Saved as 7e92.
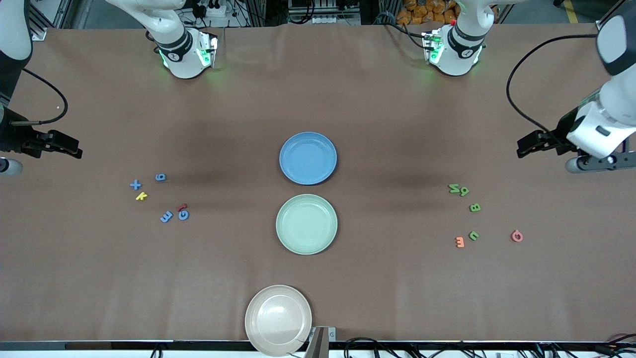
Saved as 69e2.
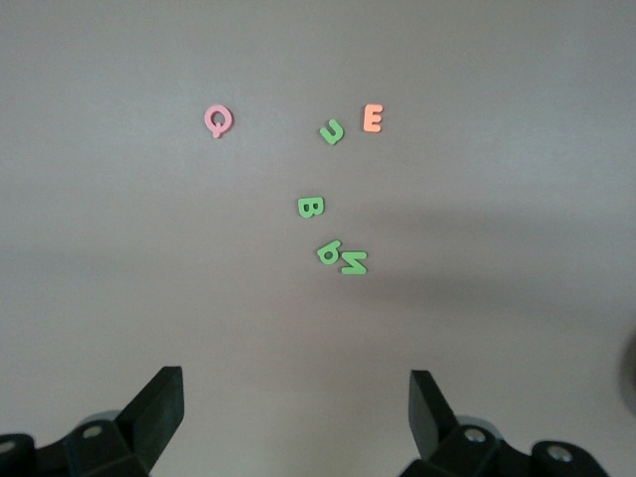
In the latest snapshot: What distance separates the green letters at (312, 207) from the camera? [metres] 0.493 m
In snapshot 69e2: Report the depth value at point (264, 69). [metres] 0.468 m
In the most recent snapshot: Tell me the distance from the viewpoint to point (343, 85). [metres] 0.471 m
